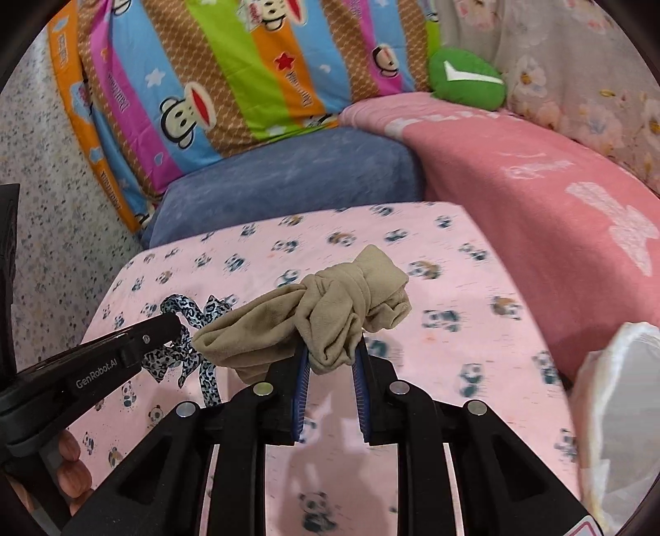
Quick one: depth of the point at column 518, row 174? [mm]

It's 325 mm away.

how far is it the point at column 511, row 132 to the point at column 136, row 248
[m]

~1.202 m

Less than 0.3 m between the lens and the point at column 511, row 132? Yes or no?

No

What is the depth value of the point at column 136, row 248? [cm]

That's 65.7 cm.

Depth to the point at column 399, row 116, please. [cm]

Approximately 63.7 cm.

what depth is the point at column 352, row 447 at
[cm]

16.0 cm from the camera.

